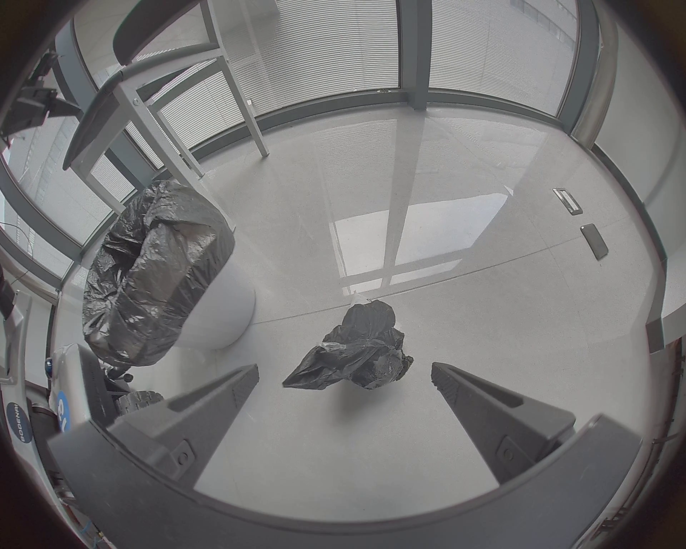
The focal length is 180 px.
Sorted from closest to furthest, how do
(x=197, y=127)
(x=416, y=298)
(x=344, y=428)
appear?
(x=344, y=428) → (x=416, y=298) → (x=197, y=127)

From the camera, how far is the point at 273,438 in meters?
0.239

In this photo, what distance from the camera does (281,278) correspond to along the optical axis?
0.366 meters

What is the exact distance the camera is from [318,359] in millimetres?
118

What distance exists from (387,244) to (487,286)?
215mm

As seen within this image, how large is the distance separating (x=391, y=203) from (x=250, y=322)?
40.4cm

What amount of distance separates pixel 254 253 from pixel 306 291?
16.8cm

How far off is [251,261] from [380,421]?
1.327 ft

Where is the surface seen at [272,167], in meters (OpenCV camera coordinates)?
(-0.238, -0.361, 0.553)

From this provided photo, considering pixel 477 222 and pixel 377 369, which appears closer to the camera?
pixel 377 369

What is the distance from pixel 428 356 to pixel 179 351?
1.714ft

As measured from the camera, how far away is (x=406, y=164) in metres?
0.472

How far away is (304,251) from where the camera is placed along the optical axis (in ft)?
1.271

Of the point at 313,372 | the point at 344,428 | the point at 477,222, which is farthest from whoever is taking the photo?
the point at 477,222

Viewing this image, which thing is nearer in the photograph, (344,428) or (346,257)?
(344,428)

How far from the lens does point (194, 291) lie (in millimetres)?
154

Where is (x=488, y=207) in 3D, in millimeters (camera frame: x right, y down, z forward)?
(367, -167, 375)

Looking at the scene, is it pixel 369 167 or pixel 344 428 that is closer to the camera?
pixel 344 428

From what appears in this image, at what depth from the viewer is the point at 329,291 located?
0.341 m

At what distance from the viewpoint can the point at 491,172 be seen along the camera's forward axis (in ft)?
1.407

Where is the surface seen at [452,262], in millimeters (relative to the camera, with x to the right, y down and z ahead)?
(215, -23, 331)

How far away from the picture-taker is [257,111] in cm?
67.8

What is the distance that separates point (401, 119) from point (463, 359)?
2.856 feet
